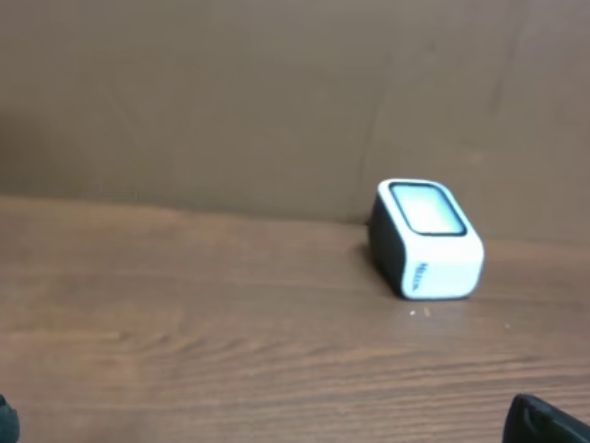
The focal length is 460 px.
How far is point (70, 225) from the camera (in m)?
0.54
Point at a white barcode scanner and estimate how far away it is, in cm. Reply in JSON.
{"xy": [424, 239], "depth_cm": 46.0}
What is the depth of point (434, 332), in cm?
43.0
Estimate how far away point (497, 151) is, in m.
0.59
